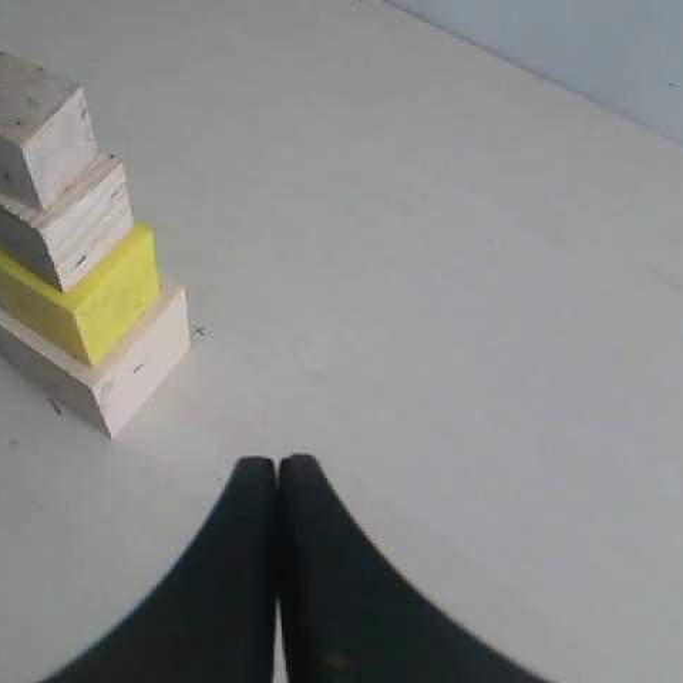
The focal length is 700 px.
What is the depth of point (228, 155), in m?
0.574
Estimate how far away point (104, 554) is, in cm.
41.5
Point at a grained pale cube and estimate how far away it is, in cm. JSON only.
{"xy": [16, 120], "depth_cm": 27.0}
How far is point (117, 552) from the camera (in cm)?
41.5
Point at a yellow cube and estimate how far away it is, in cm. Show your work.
Location: (86, 319)
Opposite edges: (5, 310), (159, 288)
Size in the image = √((159 − 5)² + (310 − 288)²) = 156 px
Real size ≈ 8.3 cm
Distance = focal length × real size ÷ size in the image = 700 × 8.3 ÷ 156 = 37.2 cm
